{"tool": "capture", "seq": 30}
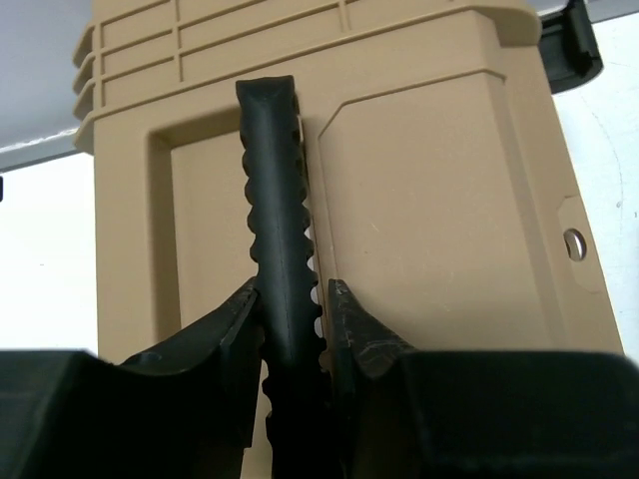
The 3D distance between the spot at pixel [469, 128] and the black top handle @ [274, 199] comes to 8.5 cm.
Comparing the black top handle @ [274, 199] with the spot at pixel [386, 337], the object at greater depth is the black top handle @ [274, 199].
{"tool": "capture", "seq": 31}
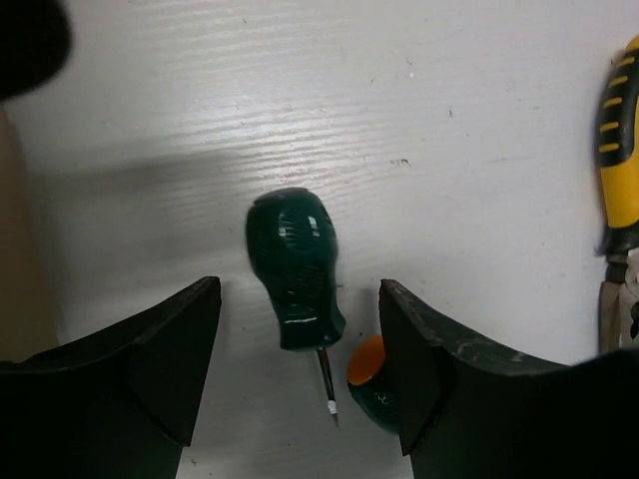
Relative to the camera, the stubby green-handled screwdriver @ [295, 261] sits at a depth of 13.8 cm.
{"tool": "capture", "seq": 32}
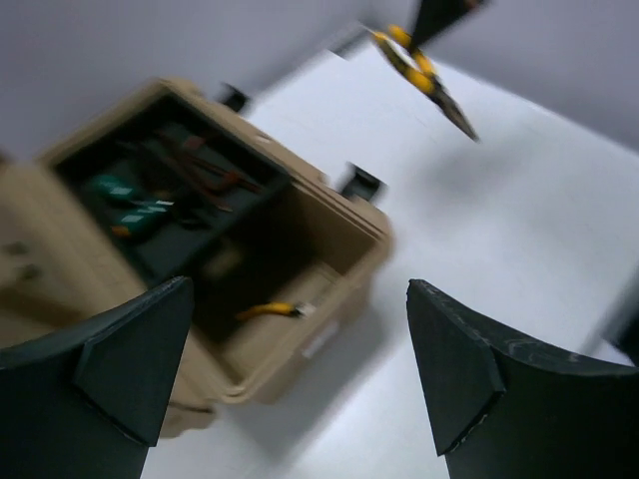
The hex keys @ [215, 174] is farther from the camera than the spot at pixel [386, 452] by 7.4 cm.
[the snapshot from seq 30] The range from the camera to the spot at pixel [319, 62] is 17.5 cm.
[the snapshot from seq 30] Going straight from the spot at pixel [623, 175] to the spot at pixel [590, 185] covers 2.8 cm.
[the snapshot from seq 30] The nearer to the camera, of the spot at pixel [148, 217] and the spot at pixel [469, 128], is the spot at pixel [469, 128].
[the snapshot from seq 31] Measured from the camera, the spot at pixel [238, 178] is 16.5 cm away.
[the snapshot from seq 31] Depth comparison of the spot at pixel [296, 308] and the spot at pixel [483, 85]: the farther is the spot at pixel [483, 85].
